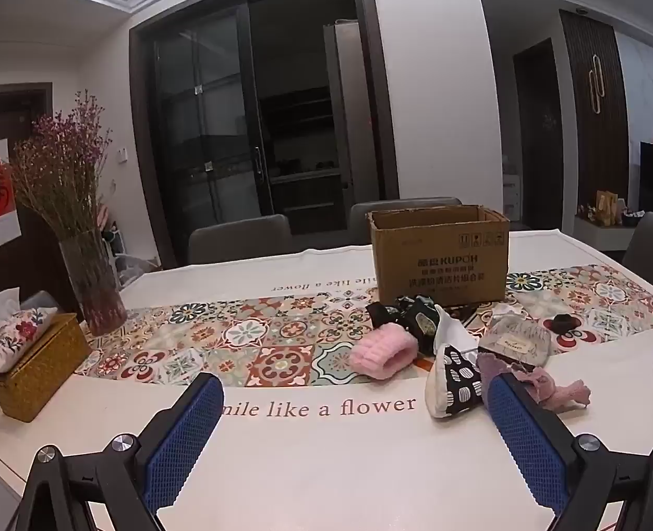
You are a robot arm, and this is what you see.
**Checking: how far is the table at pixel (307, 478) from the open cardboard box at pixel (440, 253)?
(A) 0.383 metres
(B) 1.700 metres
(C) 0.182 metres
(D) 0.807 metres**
(A)

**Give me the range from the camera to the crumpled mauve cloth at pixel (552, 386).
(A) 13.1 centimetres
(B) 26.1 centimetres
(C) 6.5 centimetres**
(B)

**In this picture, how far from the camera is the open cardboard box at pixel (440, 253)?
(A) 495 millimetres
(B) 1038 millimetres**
(A)

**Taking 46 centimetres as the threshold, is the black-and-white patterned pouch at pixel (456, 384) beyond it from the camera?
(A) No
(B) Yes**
(A)

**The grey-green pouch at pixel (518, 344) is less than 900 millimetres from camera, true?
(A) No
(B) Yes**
(B)

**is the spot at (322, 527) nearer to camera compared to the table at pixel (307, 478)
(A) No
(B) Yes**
(B)

